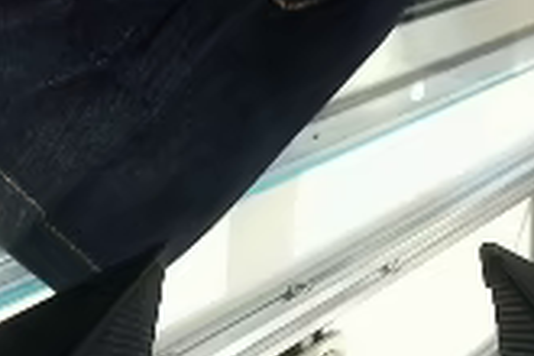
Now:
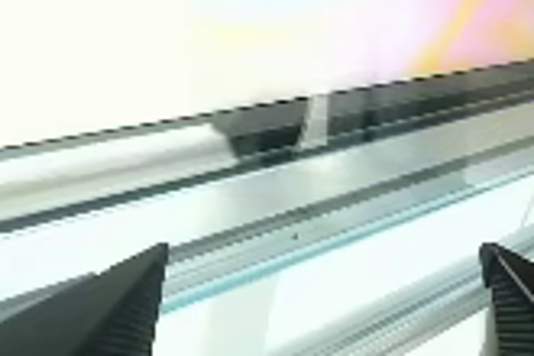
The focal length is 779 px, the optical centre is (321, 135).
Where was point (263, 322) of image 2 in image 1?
[290, 227]
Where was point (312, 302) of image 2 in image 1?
[341, 203]
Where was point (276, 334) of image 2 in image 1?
[305, 239]
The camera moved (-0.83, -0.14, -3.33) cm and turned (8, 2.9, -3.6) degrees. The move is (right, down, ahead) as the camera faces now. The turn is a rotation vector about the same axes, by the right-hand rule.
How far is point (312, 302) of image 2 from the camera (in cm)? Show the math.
Match in image 1: (341, 203)
Lens distortion: small
Corrected for the turn = (341, 203) rotated by (-8, -2.9, 3.6) degrees = (294, 315)
Shift in x = 294 - 312 = -18 px
Pixels from centre = 294 - 321 = -27 px
Depth = (focal length · move right - pixels from centre · move ahead) / shift = (779 · (-0.83) - (-27) · (-3.33)) / (-18) = (-646.57 - 89.91) / (-18) = -736.48 / (-18) = 40.9 cm
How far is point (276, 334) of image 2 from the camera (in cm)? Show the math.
Match in image 1: (305, 239)
Lens distortion: small
Corrected for the turn = (305, 239) rotated by (-8, -2.9, 3.6) degrees = (254, 350)
Shift in x = 254 - 276 = -22 px
Pixels from centre = 254 - 321 = -67 px
Depth = (focal length · move right - pixels from centre · move ahead) / shift = (779 · (-0.83) - (-67) · (-3.33)) / (-22) = (-646.57 - 223.11) / (-22) = -869.68 / (-22) = 39.5 cm
